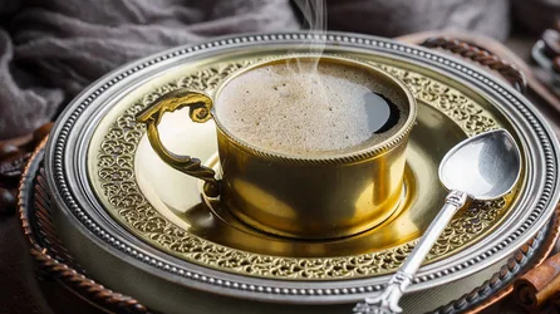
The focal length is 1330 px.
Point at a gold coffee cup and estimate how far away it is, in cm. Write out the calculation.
Position in the image: (295, 173)
Endpoints: (150, 141), (401, 184)
Span in pixels = √((401 − 150)² + (184 − 141)²) = 255 px
Actual span ≈ 8.2 cm
Depth = focal length × actual span ÷ span in pixels = 1330 × 8.2 ÷ 255 = 42.8 cm
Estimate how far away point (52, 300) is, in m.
0.439
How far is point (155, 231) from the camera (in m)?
0.417
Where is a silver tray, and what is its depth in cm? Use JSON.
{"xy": [183, 274], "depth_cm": 39.4}
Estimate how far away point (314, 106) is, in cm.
44.9
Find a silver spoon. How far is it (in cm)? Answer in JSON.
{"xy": [462, 182], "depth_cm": 44.4}
